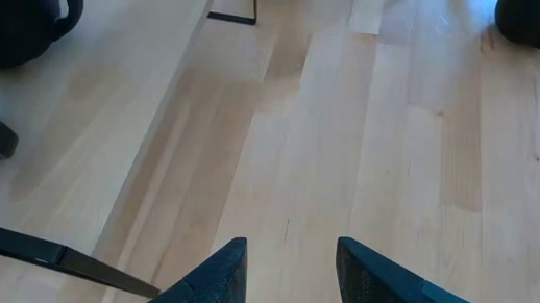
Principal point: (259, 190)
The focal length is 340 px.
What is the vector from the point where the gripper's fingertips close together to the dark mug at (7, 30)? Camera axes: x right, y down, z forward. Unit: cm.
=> (-19.1, -13.5, 13.0)
